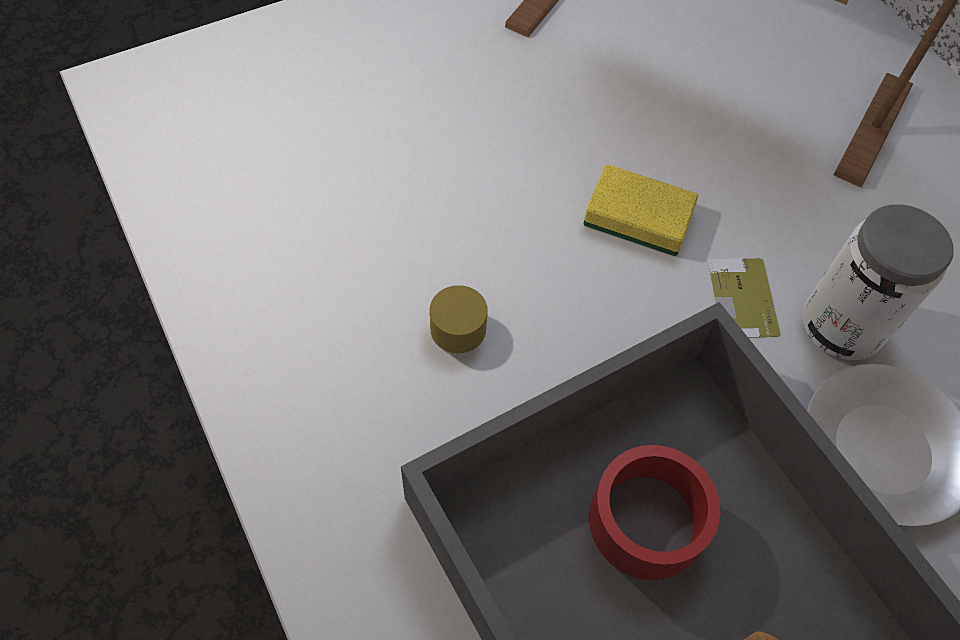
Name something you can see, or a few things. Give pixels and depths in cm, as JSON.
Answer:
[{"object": "jar", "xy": [877, 281], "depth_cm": 72.0}]

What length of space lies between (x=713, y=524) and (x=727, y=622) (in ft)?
0.263

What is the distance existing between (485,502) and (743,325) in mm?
294

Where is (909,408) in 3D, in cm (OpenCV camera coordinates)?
(37.5, 7.7, 79.3)

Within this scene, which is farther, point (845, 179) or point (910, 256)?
point (845, 179)

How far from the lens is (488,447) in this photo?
71.4cm

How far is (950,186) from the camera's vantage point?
0.927m

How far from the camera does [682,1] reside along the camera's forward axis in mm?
1050

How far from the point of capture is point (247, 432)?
2.528ft

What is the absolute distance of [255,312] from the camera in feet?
2.719

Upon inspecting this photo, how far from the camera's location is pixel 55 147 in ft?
6.715

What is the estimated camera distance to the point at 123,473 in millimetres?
1675

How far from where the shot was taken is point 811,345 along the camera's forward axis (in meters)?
0.830

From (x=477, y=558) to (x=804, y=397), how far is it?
32.4 cm

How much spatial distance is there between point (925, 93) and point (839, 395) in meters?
0.409

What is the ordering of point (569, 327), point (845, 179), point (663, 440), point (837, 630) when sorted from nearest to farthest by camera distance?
point (837, 630), point (663, 440), point (569, 327), point (845, 179)

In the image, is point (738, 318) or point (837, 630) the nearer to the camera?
point (837, 630)

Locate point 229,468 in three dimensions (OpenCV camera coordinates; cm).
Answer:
(-20.8, 12.3, 75.4)
